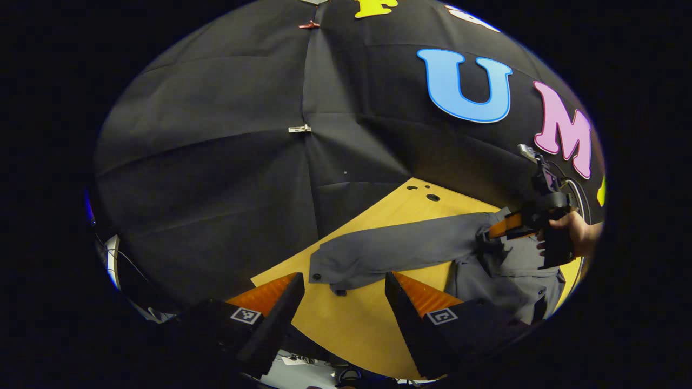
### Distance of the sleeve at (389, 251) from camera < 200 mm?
Nope

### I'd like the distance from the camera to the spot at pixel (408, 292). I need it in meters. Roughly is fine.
I'd say 0.11 m.

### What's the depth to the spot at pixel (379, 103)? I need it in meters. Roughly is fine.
About 0.59 m from the camera.

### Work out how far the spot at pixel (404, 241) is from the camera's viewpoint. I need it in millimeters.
Its depth is about 377 mm.

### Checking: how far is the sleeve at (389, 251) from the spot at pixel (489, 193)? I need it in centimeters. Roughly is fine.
roughly 53 cm

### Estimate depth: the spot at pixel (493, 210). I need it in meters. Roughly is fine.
Roughly 0.50 m from the viewpoint.

